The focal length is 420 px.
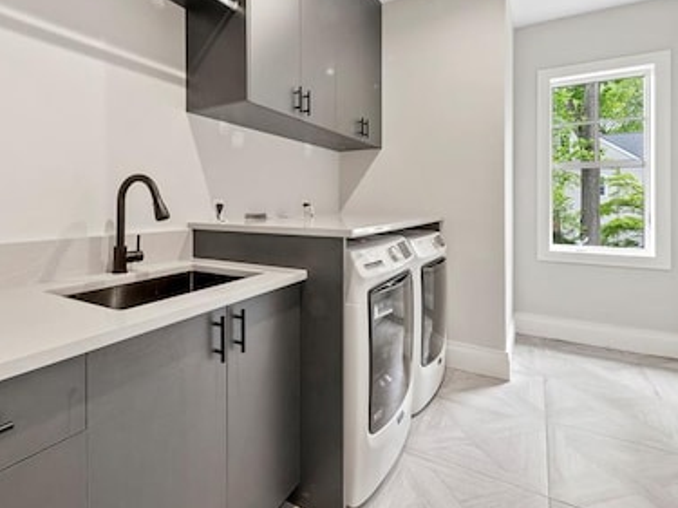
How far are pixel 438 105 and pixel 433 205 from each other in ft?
2.27

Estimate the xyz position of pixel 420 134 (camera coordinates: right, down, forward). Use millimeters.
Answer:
(567, -871, 2923)

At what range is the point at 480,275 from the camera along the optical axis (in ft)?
9.42

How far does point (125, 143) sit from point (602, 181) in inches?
140

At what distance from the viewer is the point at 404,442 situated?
202cm

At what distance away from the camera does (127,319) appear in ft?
3.04

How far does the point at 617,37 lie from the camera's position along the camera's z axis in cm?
316

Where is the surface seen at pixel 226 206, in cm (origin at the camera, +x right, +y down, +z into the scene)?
(-59, -26, 212)

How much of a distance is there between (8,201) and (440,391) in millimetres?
2402

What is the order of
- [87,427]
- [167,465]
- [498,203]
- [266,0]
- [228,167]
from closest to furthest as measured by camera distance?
[87,427]
[167,465]
[266,0]
[228,167]
[498,203]

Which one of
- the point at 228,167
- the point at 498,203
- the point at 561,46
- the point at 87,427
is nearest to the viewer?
the point at 87,427

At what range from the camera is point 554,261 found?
11.8ft

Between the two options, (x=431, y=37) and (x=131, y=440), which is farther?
(x=431, y=37)

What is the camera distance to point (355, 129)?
263 cm

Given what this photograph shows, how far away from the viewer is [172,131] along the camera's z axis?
1.76 m

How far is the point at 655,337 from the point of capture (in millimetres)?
3322

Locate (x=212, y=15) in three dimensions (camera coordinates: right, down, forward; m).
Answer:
(-0.56, -1.05, 1.68)

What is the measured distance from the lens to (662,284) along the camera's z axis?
3.28m

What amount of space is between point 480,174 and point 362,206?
2.91 feet

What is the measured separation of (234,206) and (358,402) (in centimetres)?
116

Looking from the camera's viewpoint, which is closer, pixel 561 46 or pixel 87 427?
pixel 87 427

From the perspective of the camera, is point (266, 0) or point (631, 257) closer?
point (266, 0)

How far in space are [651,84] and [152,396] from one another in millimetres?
3885
